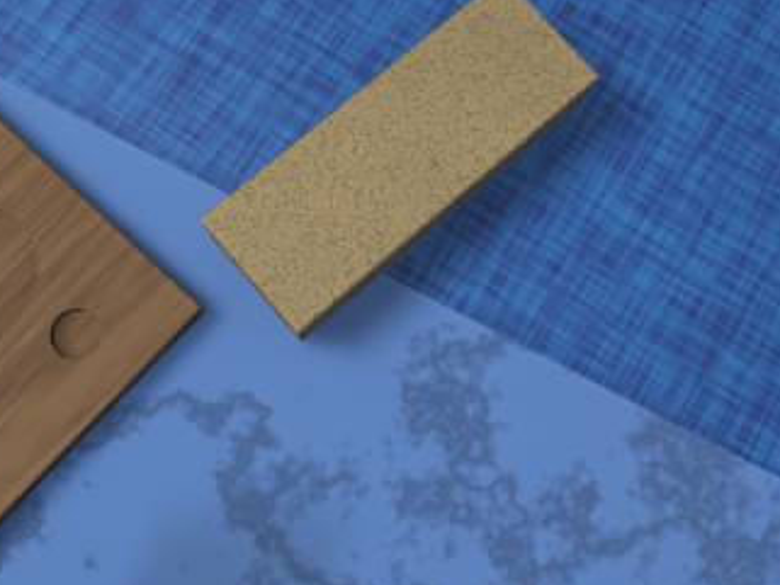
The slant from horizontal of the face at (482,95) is 0°.
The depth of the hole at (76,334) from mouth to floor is 4 mm.
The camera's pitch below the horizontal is 81°.
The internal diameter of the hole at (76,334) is 15 mm.
